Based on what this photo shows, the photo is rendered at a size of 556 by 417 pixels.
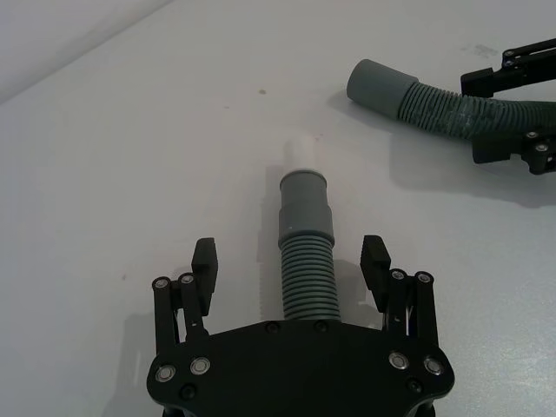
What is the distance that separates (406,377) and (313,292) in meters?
0.06

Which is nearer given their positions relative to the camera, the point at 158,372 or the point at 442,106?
the point at 158,372

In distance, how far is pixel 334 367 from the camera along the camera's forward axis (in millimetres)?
91

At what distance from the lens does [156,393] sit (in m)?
0.09

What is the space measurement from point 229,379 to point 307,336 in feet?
0.08

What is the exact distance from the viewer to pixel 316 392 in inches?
3.32

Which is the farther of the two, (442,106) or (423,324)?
(442,106)

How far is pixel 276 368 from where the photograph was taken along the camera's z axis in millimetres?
91

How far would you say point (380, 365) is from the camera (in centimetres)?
9.1

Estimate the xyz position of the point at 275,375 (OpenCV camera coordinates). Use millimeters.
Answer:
(0, 43, 89)

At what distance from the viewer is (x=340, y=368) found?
90mm

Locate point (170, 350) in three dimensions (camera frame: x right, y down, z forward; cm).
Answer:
(-3.1, 4.1, 9.8)

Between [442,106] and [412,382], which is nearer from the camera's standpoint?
[412,382]

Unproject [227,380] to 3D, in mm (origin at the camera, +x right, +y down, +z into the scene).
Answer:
(-13, 45, 89)

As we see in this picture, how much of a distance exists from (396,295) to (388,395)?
0.05 metres

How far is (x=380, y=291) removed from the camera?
0.14 meters

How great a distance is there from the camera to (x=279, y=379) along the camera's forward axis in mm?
88

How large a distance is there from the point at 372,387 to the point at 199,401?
4.3 cm

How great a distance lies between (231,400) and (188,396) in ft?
0.04

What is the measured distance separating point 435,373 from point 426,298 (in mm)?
39

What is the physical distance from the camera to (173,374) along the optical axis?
91 mm
